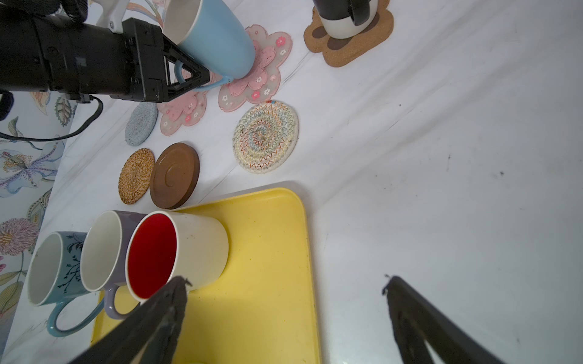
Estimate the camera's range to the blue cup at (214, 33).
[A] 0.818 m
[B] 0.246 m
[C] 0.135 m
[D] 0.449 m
[B]
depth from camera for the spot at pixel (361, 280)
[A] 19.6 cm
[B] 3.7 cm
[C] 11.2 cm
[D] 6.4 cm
[A]
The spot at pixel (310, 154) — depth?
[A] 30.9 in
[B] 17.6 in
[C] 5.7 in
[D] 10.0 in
[D]
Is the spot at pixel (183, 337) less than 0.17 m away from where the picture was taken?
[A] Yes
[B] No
[B]
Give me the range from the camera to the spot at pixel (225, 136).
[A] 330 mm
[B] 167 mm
[A]
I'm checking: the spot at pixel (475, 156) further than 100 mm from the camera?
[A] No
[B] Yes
[B]
